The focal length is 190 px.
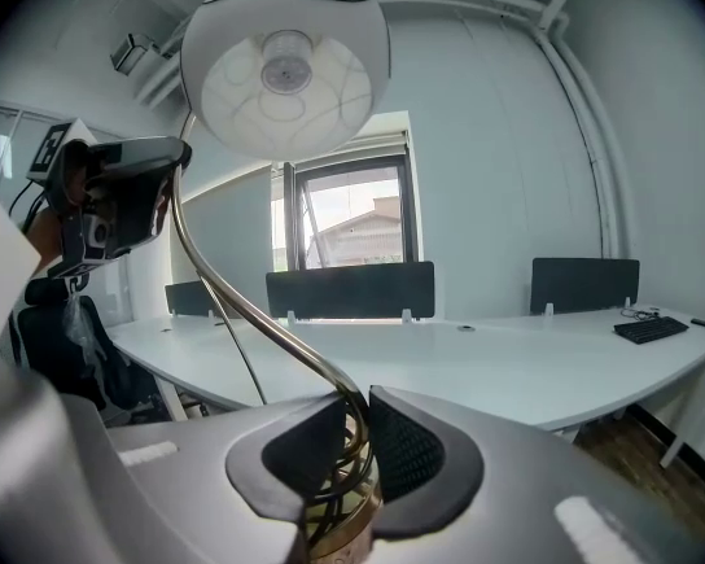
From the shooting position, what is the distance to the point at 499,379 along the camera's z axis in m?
0.311

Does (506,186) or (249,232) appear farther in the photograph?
(249,232)

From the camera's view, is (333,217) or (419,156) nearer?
(419,156)

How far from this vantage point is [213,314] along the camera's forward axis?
1.101m

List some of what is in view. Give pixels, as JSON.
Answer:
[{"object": "white globe shade", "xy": [288, 57]}]

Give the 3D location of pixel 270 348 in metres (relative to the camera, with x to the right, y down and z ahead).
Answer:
(-0.280, 0.219, 0.616)

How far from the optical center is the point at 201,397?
1.153 ft

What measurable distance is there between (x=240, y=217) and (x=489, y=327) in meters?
1.503

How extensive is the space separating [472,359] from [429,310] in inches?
13.73

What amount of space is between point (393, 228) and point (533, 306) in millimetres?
822

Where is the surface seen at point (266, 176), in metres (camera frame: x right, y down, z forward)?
(-0.549, -0.666, 1.128)

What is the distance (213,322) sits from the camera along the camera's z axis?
39.63 inches

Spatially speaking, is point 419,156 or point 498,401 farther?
point 419,156

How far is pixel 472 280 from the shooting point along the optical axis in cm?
77.7

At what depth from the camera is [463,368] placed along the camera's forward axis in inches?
15.01

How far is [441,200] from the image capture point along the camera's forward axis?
779 millimetres

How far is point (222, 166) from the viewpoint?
1128 millimetres

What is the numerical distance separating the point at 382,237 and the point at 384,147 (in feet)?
1.735
